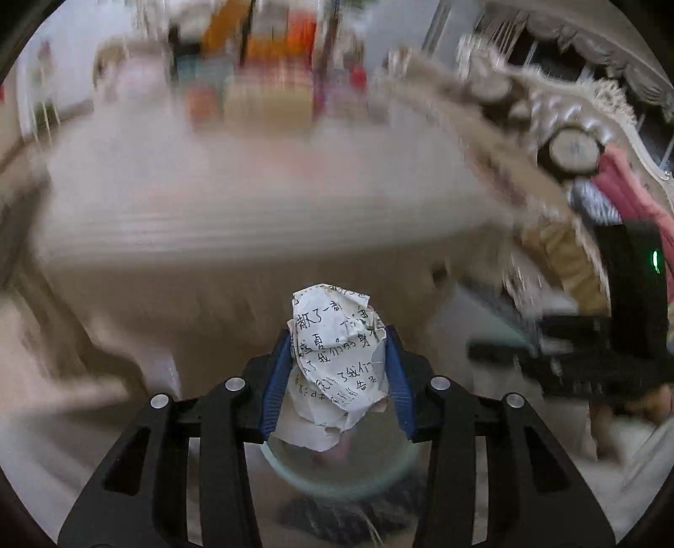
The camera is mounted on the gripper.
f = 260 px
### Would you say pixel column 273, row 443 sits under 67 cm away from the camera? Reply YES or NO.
YES

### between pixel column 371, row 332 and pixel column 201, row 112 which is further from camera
pixel column 201, row 112

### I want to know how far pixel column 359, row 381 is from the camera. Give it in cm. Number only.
9.1

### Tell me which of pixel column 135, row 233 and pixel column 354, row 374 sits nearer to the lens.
pixel column 354, row 374

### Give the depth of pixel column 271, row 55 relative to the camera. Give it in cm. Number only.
48.7

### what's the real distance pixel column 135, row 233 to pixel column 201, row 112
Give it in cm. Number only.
17.5

